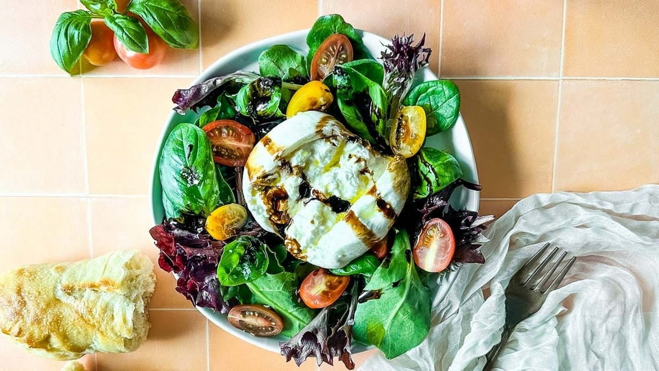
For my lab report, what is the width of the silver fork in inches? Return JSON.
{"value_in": 1.0}
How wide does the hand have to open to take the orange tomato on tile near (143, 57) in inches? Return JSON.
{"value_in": 1.4}
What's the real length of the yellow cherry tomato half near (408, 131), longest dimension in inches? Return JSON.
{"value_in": 1.3}
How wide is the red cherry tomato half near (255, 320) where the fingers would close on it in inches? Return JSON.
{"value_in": 0.8}
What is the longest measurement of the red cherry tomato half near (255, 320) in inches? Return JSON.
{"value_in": 1.5}
